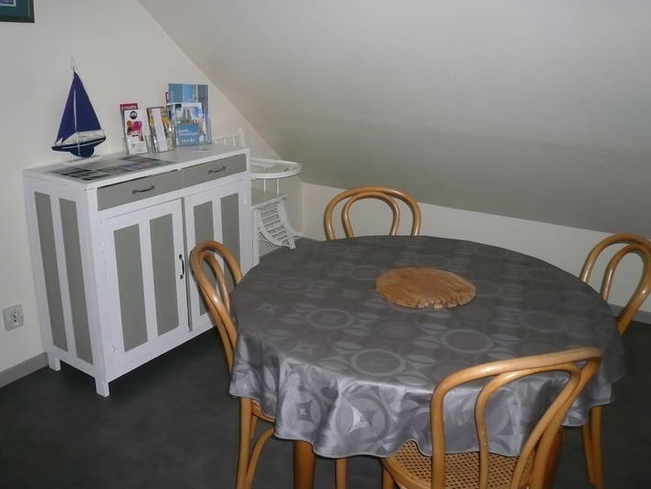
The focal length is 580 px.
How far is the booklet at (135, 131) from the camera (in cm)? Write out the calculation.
Edges: (130, 103), (137, 153)
Actual size: about 24.6 cm
Size in the image = sqrt((137 - 130)^2 + (153 - 103)^2) = 50 px
Distance = focal length * actual size / size in the image = 580 * 24.6 / 50 = 285.4 cm
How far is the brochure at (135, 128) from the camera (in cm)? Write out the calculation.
Edges: (130, 102), (137, 153)
Actual size: about 24.6 cm
Size in the image = sqrt((137 - 130)^2 + (153 - 102)^2) = 51 px
Distance = focal length * actual size / size in the image = 580 * 24.6 / 51 = 279.8 cm
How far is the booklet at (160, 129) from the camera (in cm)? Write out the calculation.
Edges: (157, 106), (162, 151)
Actual size: about 22.5 cm
Size in the image = sqrt((162 - 157)^2 + (151 - 106)^2) = 45 px
Distance = focal length * actual size / size in the image = 580 * 22.5 / 45 = 290.0 cm
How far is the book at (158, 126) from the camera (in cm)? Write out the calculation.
Edges: (157, 106), (162, 151)
Actual size: about 22.6 cm
Size in the image = sqrt((162 - 157)^2 + (151 - 106)^2) = 45 px
Distance = focal length * actual size / size in the image = 580 * 22.6 / 45 = 291.3 cm
